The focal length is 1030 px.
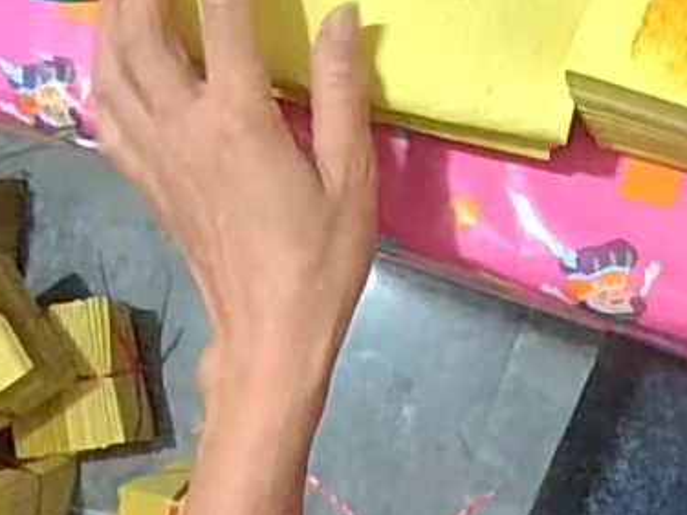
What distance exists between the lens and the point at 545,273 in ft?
1.329

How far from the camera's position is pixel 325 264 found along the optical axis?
0.344 metres

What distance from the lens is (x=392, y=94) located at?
1.222 feet

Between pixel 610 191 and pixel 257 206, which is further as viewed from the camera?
pixel 610 191

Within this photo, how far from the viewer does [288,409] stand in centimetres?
34.0

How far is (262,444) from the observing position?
33.8 cm

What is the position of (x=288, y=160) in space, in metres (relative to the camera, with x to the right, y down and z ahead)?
(-0.018, -0.032, 0.343)

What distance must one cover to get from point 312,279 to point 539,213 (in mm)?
113

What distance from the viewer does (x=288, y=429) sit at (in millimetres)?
340

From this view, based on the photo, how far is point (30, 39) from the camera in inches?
18.29

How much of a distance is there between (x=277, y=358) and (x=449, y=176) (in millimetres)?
119

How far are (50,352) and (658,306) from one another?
0.861 meters

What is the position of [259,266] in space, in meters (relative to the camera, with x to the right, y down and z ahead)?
(-0.027, 0.003, 0.344)

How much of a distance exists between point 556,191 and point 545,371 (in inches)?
29.56

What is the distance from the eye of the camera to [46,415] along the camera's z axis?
1.131 m

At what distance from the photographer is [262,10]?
0.385m

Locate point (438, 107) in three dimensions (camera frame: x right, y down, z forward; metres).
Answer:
(0.035, -0.054, 0.371)

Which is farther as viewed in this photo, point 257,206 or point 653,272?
point 653,272

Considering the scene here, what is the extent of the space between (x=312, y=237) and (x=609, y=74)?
0.359ft

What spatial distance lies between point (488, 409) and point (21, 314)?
1.673 feet
